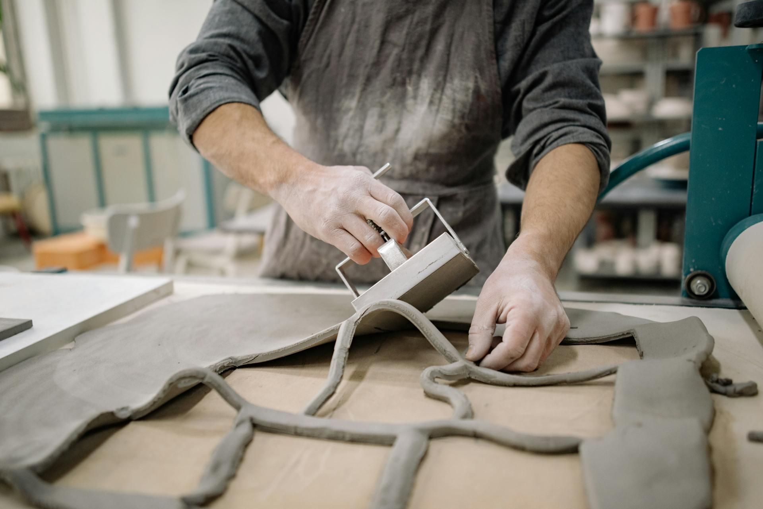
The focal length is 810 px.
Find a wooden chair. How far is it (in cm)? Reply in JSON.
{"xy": [144, 229], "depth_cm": 376.0}
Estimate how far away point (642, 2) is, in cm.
549.5
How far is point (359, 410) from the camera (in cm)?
123.1
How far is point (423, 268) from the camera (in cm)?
138.7
